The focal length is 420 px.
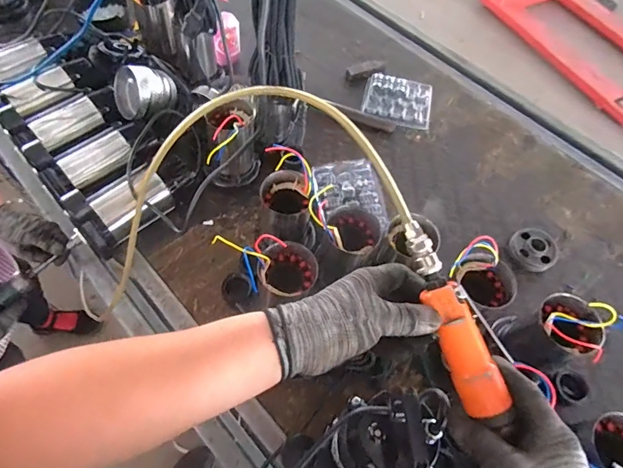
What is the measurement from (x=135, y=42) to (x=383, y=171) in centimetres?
89.6

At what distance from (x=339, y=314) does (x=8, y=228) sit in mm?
657

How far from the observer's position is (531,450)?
0.349 m

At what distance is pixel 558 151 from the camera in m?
1.045

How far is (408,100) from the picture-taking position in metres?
1.072

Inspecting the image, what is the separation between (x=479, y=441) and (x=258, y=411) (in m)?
0.415

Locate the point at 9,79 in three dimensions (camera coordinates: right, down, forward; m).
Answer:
(-0.670, -0.343, 0.900)

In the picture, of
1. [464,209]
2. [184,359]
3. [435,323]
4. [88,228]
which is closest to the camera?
[184,359]

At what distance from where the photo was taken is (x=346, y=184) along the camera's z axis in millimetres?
922

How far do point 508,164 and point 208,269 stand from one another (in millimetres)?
741

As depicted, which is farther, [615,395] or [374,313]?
[615,395]

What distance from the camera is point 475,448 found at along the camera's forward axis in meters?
0.363

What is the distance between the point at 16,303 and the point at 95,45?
0.618 meters

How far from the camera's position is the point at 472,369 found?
0.385 meters

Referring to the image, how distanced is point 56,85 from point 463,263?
909mm

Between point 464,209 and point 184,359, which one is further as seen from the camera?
point 464,209

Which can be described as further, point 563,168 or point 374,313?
point 563,168

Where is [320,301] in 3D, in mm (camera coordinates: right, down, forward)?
(7, 57, 361)

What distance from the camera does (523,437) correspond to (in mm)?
359

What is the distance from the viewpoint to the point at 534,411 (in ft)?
1.203

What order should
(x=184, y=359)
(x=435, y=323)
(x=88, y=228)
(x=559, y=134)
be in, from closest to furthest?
(x=184, y=359)
(x=435, y=323)
(x=88, y=228)
(x=559, y=134)

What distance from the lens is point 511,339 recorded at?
2.425ft

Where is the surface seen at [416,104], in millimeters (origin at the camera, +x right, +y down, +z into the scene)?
(261, -324, 1066)
